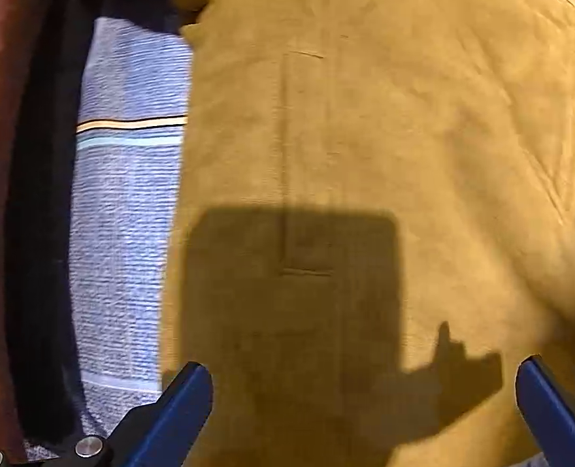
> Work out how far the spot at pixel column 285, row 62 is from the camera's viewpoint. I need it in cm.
21.0 centimetres
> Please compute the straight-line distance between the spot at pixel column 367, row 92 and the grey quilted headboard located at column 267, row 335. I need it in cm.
There isn't a grey quilted headboard in this view.
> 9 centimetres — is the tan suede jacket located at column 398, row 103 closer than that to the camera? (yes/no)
no
